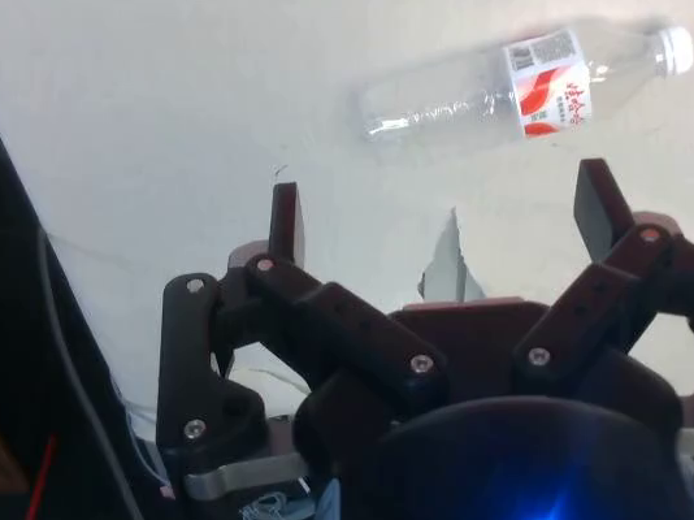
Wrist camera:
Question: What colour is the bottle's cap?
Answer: White

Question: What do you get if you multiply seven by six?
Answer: Forty-two

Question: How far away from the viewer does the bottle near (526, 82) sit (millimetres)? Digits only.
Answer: 539

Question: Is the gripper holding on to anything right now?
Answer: No, nothing is between its jaws

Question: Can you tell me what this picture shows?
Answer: A black robotic gripper with open jaws is over a pale surface, with a clear plastic bottle lying on its side beyond it.

